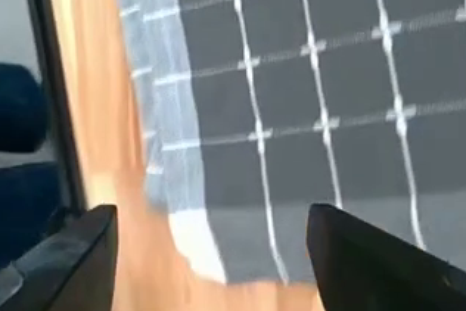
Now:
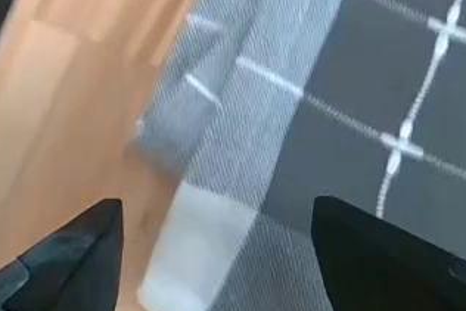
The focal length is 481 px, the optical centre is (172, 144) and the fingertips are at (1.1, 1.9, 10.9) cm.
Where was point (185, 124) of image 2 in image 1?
[157, 189]
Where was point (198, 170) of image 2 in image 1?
[171, 206]
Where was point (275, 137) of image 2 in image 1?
[198, 170]
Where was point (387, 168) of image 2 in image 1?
[259, 151]
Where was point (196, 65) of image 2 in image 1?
[151, 158]
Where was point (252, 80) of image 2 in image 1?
[172, 153]
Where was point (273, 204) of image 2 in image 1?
[212, 201]
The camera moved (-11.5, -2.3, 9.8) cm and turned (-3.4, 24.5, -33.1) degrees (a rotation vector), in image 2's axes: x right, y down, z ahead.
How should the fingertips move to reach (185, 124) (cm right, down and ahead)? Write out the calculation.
Match in image 1: (157, 189)
Lens distortion: small
Corrected for the turn = (157, 189) rotated by (3.4, -24.5, 33.1) degrees = (-70, 85)
Shift in x = -70 − 185 = -255 px
Pixels from centre = -70 − 172 = -242 px
Depth = (focal length × move right − pixels from centre × move ahead) ÷ shift = (481 × (-11.5) − (-242) × 9.8) ÷ (-255) = (-5531.5 − (-2371.6)) ÷ (-255) = -3159.9 ÷ (-255) = 12.4 cm
Right of the camera = (x − centre x) × depth ÷ focal length = (185 − 172) × 12.4 ÷ 481 = 0.3 cm
Down from the camera = (y − centre y) × depth ÷ focal length = (124 − 144) × 12.4 ÷ 481 = -0.5 cm
From the fingertips = (right, down, depth) − fingertips = (0.3, -0.5, 12.4) − (1.1, 1.9, 10.9) = (-0.8, -2.4, 1.5) cm
Is that point where the fingertips would close? no
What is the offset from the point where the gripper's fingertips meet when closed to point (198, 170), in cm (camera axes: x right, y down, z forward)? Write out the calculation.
Match in image 1: (171, 206)
Lens distortion: small
Corrected for the turn = (171, 206) rotated by (3.4, -24.5, 33.1) degrees = (-66, 109)
Shift in x = -66 − 198 = -264 px
Pixels from centre = -66 − 172 = -238 px
Depth = (focal length × move right − pixels from centre × move ahead) ÷ shift = (481 × (-11.5) − (-238) × 9.8) ÷ (-264) = (-5531.5 − (-2332.4)) ÷ (-264) = -3199.1 ÷ (-264) = 12.1 cm
Right of the camera = (x − centre x) × depth ÷ focal length = (198 − 172) × 12.1 ÷ 481 = 0.7 cm
Down from the camera = (y − centre y) × depth ÷ focal length = (170 − 144) × 12.1 ÷ 481 = 0.7 cm
From the fingertips = (right, down, depth) − fingertips = (0.7, 0.7, 12.1) − (1.1, 1.9, 10.9) = (-0.4, -1.2, 1.2) cm
Is that point where the fingertips would close? no
